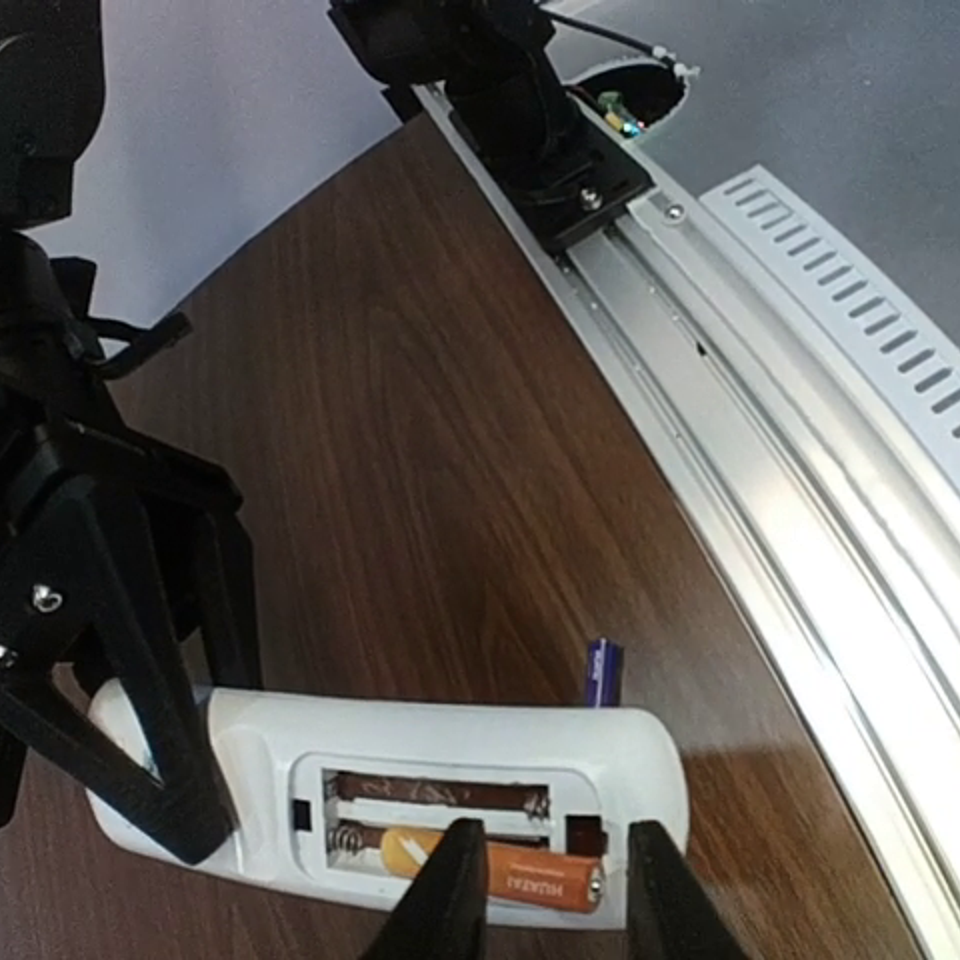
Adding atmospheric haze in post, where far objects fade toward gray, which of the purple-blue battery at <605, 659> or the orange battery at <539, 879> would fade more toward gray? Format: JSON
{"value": "the purple-blue battery"}
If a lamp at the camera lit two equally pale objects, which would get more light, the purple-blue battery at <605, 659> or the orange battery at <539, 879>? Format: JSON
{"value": "the orange battery"}
